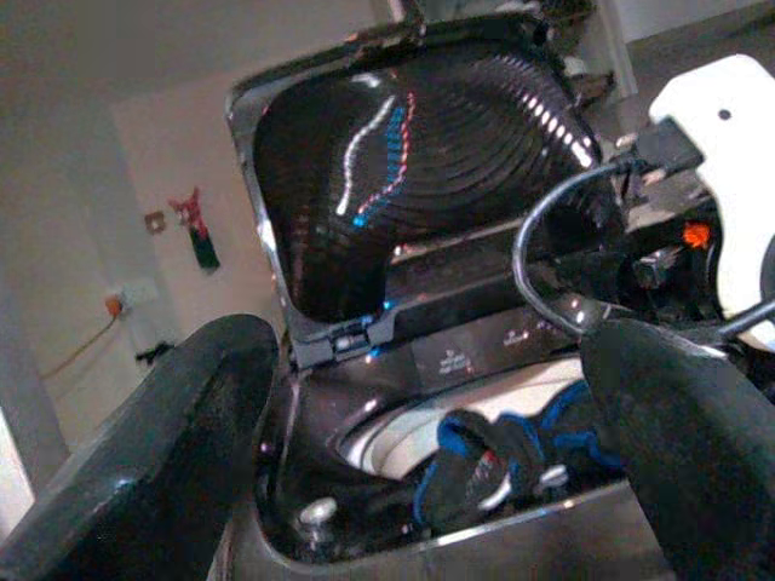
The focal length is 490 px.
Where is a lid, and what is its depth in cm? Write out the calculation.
Pixel: (391, 144)
Edges: (259, 233), (574, 109)
Size in pixels = √((574 − 259)² + (233 − 109)²) = 339 px
True size ≈ 42.9 cm
Depth = focal length × true size / size in pixels = 490 × 42.9 / 339 = 62.0 cm
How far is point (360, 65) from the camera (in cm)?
59.8
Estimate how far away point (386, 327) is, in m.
0.62
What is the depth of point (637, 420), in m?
0.08
